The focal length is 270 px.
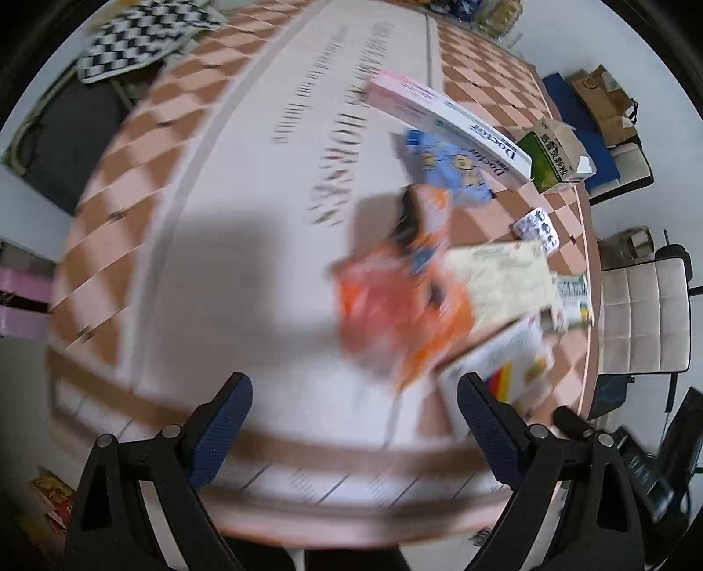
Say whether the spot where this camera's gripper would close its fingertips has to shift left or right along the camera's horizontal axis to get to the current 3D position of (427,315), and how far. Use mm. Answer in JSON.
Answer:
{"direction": "right", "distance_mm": 50}

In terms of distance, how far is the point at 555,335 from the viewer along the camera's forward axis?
0.253 meters

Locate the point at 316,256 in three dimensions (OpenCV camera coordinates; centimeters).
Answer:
(-3.1, -3.2, 21.3)

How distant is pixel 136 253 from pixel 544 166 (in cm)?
46.7

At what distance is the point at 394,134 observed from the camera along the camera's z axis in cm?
24.4

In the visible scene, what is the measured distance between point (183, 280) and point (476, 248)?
0.826 feet

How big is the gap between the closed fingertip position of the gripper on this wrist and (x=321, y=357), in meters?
0.075

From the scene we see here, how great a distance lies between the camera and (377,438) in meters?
0.198

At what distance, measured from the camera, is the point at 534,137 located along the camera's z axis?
0.807 feet

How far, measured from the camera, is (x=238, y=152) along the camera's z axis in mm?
211

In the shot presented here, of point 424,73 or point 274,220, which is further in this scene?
point 424,73

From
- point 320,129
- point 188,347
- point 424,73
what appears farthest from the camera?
point 424,73

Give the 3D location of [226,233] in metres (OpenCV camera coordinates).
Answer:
(-0.105, -0.052, 0.198)

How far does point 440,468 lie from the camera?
20.5 cm

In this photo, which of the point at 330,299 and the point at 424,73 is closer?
the point at 330,299

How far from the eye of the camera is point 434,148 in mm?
213

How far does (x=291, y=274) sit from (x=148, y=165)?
0.656 ft

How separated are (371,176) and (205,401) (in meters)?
0.242

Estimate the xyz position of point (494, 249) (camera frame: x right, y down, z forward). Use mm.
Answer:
(130, -43, 224)

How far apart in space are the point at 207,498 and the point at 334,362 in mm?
176

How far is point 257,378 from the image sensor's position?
0.187 metres

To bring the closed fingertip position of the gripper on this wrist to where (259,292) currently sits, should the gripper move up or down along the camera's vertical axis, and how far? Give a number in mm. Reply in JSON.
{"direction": "up", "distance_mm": 38}

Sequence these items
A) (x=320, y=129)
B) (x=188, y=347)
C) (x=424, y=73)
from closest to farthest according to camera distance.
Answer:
(x=188, y=347)
(x=320, y=129)
(x=424, y=73)

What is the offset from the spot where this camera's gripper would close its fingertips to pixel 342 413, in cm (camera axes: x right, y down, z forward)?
(-1.0, 5.7, 6.6)

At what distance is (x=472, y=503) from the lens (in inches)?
8.08

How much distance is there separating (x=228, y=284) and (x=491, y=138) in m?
0.301
